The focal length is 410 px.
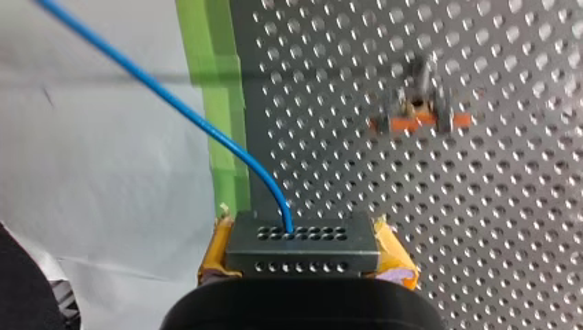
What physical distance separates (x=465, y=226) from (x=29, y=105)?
1.533ft

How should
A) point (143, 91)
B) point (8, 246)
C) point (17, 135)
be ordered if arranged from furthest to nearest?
point (8, 246) > point (17, 135) > point (143, 91)

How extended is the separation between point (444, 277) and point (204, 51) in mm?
296

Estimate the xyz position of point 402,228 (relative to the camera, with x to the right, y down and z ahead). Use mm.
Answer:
(98, 47, 374)

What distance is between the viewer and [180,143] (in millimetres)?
415

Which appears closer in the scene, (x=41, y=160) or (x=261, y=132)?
(x=261, y=132)

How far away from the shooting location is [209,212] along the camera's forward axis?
1.428ft

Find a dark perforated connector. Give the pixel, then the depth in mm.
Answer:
[303,238], 115 mm

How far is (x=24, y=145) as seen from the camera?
48.8 cm

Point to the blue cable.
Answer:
[186,112]

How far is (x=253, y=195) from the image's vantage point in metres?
0.408

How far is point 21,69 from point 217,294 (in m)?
0.476

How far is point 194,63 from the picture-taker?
0.374m

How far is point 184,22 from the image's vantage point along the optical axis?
0.361 meters

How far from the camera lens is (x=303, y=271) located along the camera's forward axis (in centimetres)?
10.9

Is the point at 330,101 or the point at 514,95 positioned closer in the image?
the point at 514,95

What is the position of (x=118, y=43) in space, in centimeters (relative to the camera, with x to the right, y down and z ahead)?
(-16.4, -12.6, 39.2)

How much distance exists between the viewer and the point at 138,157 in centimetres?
44.1

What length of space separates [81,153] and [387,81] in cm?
34.2
